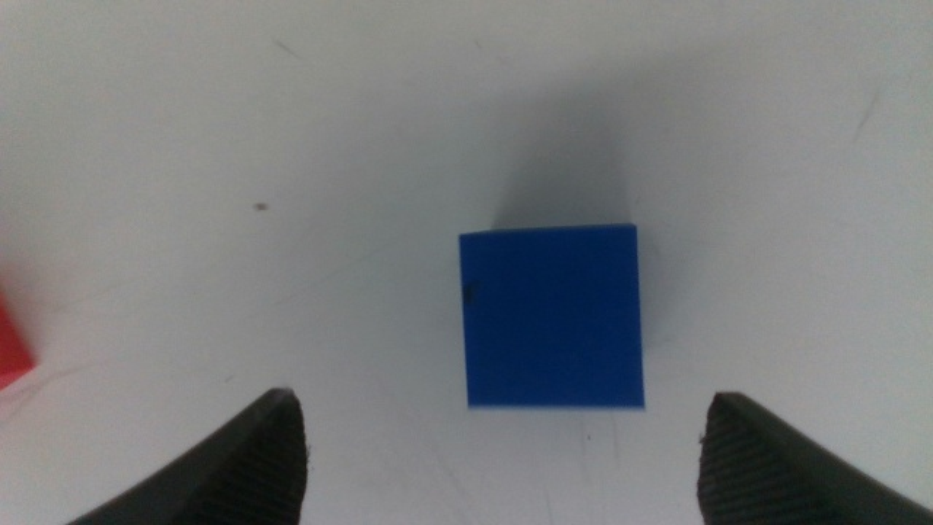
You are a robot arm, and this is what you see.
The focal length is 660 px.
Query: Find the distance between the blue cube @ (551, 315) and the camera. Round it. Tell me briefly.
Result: Estimated at 18cm.
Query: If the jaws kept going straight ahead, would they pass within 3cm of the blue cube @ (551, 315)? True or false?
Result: true
